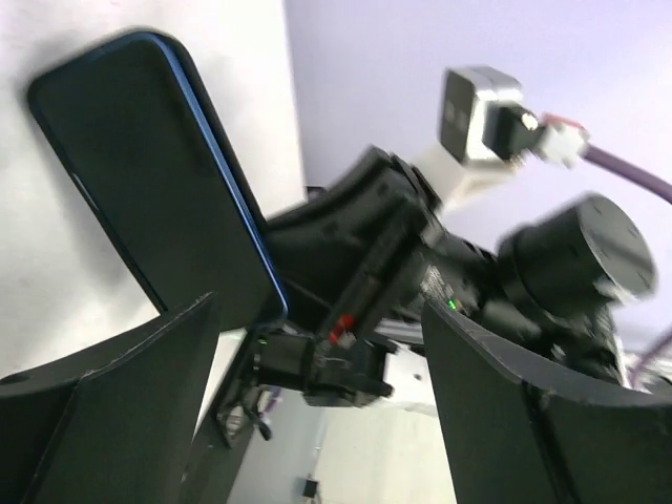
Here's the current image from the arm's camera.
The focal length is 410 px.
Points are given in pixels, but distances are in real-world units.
Say how far point (170, 189) is from point (316, 46). 413 millimetres.
Quick one: depth of point (500, 322)? 240 millimetres.
Can you tell me whether point (319, 322) or point (489, 124) is closer to the camera? Point (489, 124).
Between point (500, 322) and point (140, 206), what's the distance? 206 millimetres.
How far off is point (316, 46) from whoever took this picture? 528 millimetres.
